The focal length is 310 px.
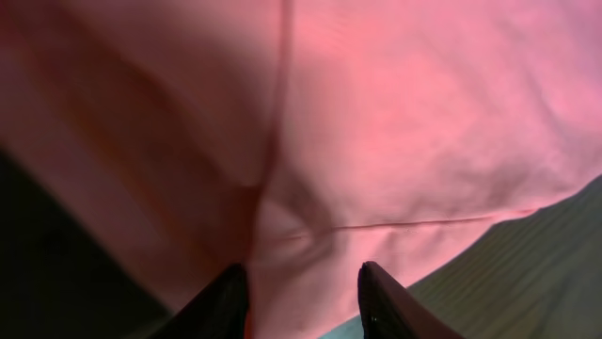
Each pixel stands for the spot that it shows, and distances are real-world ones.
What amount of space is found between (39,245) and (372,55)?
114mm

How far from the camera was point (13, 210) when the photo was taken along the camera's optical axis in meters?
0.07

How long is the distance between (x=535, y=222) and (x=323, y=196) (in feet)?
0.42

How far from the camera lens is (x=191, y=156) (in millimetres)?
89

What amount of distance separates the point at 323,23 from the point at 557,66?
0.13 metres

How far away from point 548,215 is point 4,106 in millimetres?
226

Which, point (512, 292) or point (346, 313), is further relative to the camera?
point (512, 292)

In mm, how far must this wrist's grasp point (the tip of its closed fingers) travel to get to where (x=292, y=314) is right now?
22

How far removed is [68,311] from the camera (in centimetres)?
8.1

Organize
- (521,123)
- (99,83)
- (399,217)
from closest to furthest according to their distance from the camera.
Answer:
(99,83)
(399,217)
(521,123)

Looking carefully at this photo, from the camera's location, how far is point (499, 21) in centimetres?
13.0

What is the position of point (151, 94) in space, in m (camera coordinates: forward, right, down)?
(0.083, -0.041, -0.021)

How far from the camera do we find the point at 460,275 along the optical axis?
14.1 centimetres

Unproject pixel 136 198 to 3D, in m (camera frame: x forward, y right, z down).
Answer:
(0.085, -0.046, 0.008)

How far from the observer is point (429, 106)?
122 mm

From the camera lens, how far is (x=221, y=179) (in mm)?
93

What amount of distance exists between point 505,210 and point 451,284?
0.04 meters

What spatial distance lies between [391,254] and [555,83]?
12.0 cm

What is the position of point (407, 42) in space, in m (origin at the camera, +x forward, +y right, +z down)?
(0.113, 0.039, -0.047)

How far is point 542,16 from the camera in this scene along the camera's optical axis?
0.457ft

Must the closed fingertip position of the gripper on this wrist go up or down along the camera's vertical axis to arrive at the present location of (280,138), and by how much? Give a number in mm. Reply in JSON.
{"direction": "up", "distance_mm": 44}

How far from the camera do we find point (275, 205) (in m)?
0.10

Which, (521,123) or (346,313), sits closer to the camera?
(346,313)

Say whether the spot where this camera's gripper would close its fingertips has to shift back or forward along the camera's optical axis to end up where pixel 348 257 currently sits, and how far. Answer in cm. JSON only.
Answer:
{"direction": "forward", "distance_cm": 1.8}

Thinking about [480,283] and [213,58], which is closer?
[213,58]

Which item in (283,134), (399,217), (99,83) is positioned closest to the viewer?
(99,83)

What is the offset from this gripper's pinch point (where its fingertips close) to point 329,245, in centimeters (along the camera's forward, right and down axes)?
(1.5, 1.0, -0.7)
